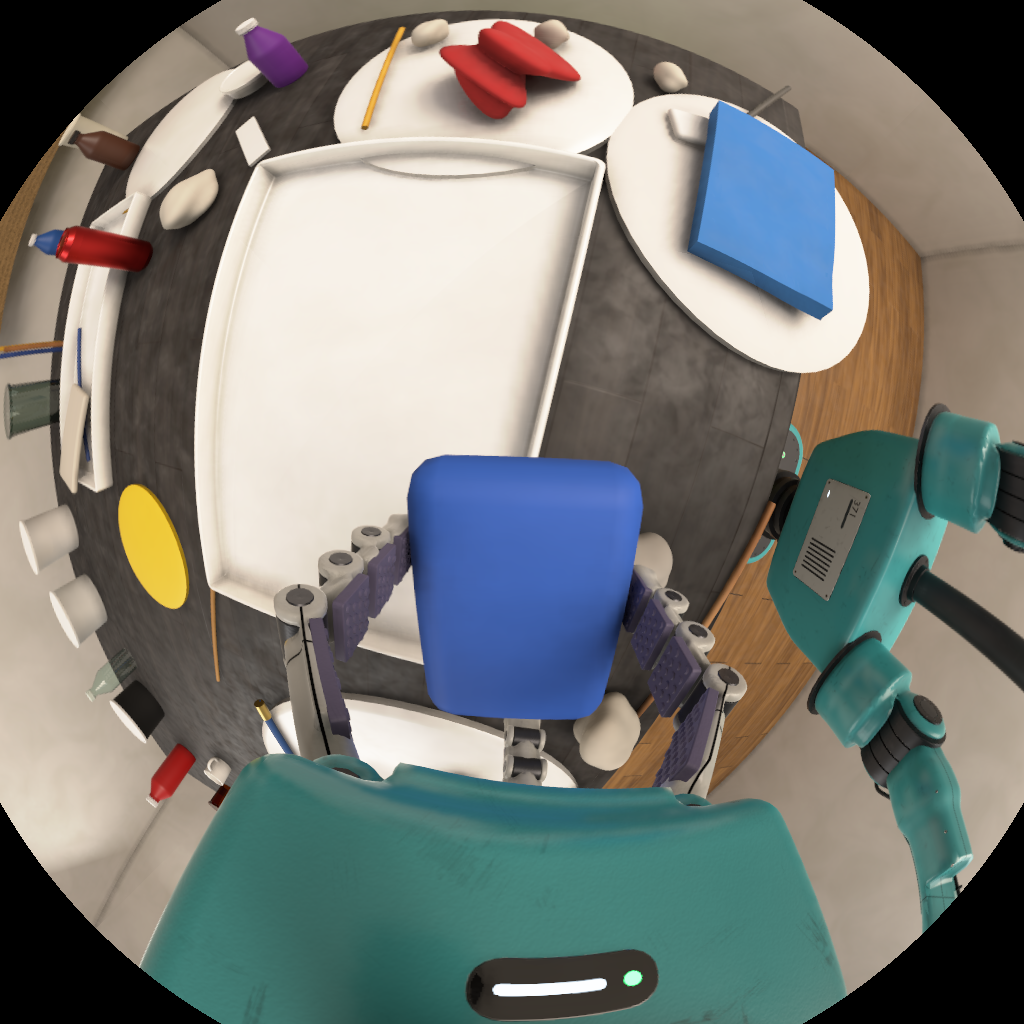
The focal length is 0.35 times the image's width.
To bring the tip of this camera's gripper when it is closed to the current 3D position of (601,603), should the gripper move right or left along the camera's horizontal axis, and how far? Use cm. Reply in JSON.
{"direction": "right", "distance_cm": 3.0}

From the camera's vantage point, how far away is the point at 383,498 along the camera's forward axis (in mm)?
387

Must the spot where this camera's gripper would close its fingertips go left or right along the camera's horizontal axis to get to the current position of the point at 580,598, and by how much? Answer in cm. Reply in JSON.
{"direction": "right", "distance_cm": 2.1}

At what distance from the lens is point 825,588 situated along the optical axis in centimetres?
39.1

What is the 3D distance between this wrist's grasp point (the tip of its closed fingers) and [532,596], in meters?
0.020

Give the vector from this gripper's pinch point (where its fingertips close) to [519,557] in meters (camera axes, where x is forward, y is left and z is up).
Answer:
(-0.024, 0.001, 0.010)

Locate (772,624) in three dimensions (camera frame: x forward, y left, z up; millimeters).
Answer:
(1320, -1246, -538)

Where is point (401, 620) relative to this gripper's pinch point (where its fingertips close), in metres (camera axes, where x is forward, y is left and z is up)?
(0.291, 0.150, -0.117)

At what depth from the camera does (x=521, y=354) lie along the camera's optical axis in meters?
0.337

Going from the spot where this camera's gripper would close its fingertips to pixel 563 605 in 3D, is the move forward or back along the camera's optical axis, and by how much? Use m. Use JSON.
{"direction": "back", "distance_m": 0.019}

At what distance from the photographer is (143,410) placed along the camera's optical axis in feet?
1.154

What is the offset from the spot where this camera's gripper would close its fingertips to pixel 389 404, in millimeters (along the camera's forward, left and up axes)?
(207, 136, 142)

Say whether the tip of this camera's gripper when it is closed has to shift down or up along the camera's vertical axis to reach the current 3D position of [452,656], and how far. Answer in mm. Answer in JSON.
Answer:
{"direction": "down", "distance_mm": 34}

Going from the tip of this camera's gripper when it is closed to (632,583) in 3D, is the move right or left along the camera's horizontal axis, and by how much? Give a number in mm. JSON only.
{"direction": "right", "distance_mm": 48}

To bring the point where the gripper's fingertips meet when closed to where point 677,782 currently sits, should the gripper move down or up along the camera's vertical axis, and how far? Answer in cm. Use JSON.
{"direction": "down", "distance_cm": 3.3}

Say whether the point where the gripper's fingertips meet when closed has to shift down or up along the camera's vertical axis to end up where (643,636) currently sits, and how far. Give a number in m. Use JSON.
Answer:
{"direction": "down", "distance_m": 0.021}

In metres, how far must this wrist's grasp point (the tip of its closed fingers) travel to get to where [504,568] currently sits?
0.025

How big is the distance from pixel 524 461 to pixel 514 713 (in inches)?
4.57

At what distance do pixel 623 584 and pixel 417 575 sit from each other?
79 millimetres

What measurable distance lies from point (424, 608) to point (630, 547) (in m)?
0.082
